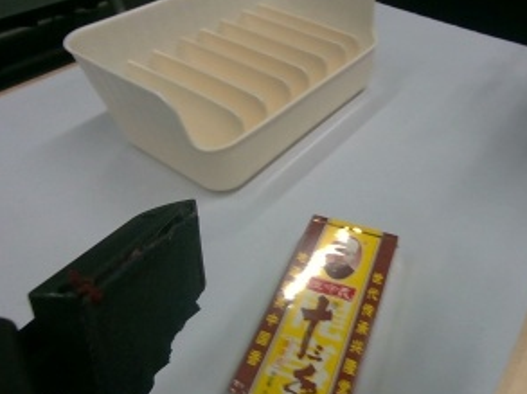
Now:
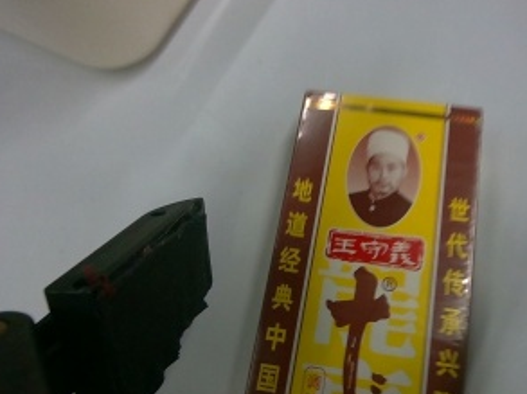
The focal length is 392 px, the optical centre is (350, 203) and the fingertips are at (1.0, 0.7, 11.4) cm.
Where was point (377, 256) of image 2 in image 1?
[331, 292]
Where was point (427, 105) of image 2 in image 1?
[372, 230]
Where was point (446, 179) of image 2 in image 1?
[374, 263]
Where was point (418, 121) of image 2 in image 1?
[366, 236]
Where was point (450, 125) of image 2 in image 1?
[381, 240]
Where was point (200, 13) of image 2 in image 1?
[269, 173]
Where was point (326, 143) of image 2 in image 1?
[317, 238]
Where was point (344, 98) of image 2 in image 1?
[331, 220]
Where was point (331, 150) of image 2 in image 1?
[319, 242]
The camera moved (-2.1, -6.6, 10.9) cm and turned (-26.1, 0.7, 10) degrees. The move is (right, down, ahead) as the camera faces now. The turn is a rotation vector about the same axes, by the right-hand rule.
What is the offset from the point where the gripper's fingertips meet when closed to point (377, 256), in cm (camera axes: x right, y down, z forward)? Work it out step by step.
Match in image 1: (331, 292)
Lens distortion: small
With the camera's turn undone = (331, 292) rotated by (26.1, -0.7, -10) degrees = (326, 114)
Shift in y = 114 − 256 = -142 px
Pixels from centre = 114 − 203 = -89 px
Depth = (focal length × move down − pixels from centre × move ahead) / shift = (392 × (-6.6) − (-89) × 10.9) / (-142) = (-2587.2 − (-970.1)) / (-142) = -1617.1 / (-142) = 11.4 cm
Right of the camera = (x − centre x) × depth / focal length = (377 − 350) × 11.4 / 392 = 0.8 cm
Down from the camera = (y − centre y) × depth / focal length = (256 − 203) × 11.4 / 392 = 1.5 cm
From the fingertips = (right, down, depth) − fingertips = (0.8, 1.5, 11.4) − (1.0, 0.7, 11.4) = (-0.2, 0.8, 0.0) cm
Is that point where the fingertips would close? yes
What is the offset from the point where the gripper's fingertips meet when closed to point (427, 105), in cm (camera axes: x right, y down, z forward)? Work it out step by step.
Match in image 1: (372, 230)
Lens distortion: small
With the camera's turn undone = (372, 230) rotated by (26.1, -0.7, -10) degrees = (357, 40)
Shift in x = 357 − 427 = -70 px
Pixels from centre = 357 − 350 = 7 px
Depth = (focal length × move right − pixels from centre × move ahead) / shift = (392 × (-2.1) − 7 × 10.9) / (-70) = (-823.2 − 76.3) / (-70) = -899.5 / (-70) = 12.8 cm
Right of the camera = (x − centre x) × depth / focal length = (427 − 350) × 12.8 / 392 = 2.5 cm
Down from the camera = (y − centre y) × depth / focal length = (105 − 203) × 12.8 / 392 = -3.2 cm
From the fingertips = (right, down, depth) − fingertips = (2.5, -3.2, 12.8) − (1.0, 0.7, 11.4) = (1.5, -3.9, 1.4) cm
Is that point where the fingertips would close? no
